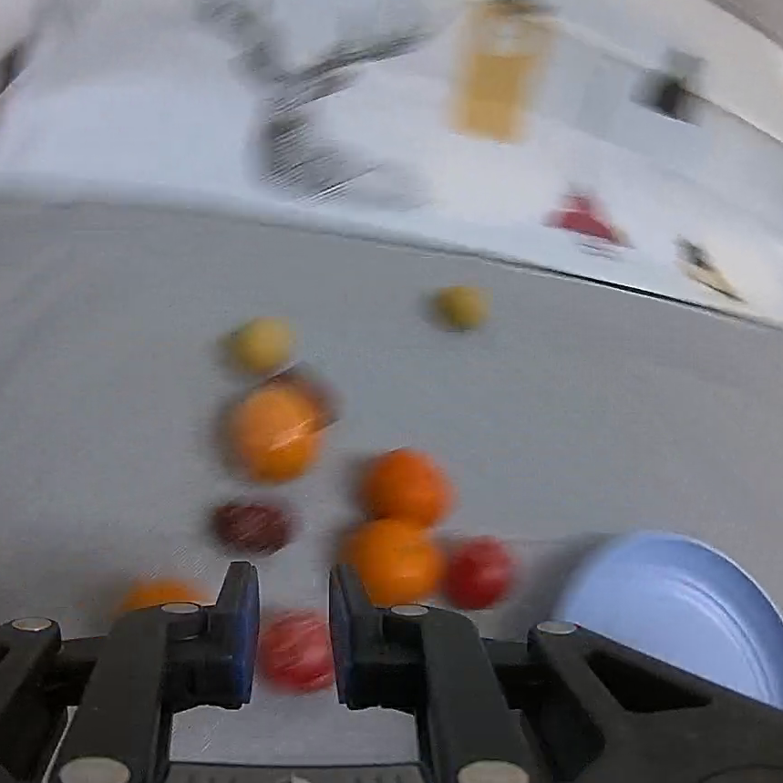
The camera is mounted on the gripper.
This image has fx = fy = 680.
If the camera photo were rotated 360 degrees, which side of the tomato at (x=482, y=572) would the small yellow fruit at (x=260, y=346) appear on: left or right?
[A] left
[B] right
A
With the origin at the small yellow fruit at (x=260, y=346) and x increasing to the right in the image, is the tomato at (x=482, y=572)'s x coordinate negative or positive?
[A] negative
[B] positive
B
